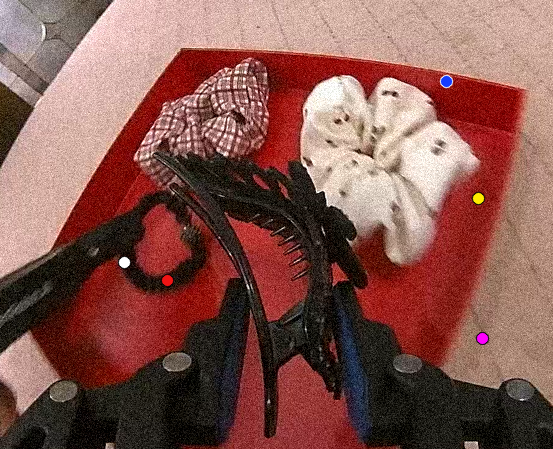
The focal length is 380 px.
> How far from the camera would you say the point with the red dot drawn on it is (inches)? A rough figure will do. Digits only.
8
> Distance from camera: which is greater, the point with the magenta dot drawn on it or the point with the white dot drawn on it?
point with the white dot drawn on it
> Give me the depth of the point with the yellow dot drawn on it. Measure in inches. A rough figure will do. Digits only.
6
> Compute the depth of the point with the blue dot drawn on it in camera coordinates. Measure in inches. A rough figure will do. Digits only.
6
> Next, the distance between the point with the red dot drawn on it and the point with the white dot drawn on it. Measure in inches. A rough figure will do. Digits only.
1
